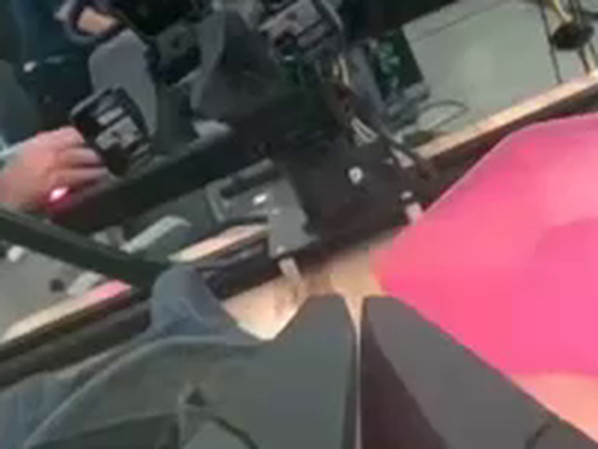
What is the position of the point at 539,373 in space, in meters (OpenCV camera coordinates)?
(0.122, 0.075, 0.501)

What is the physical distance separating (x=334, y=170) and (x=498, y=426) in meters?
0.698

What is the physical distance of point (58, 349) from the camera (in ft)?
2.653

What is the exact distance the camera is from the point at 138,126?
0.629 meters

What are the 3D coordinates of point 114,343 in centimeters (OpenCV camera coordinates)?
(-15.3, 9.7, 79.9)

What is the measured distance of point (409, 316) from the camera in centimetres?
10.0

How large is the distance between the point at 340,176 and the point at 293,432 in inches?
27.56

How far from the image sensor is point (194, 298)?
0.667 meters

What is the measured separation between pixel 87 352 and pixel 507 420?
2.481ft

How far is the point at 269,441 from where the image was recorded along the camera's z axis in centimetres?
7.1

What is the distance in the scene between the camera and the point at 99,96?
2.066ft

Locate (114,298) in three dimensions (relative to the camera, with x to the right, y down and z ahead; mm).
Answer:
(-163, 64, 846)

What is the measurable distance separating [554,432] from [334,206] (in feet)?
2.287

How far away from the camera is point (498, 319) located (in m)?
0.507

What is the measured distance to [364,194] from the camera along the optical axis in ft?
2.520

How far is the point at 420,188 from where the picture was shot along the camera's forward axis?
777mm

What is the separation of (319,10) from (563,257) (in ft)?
0.704
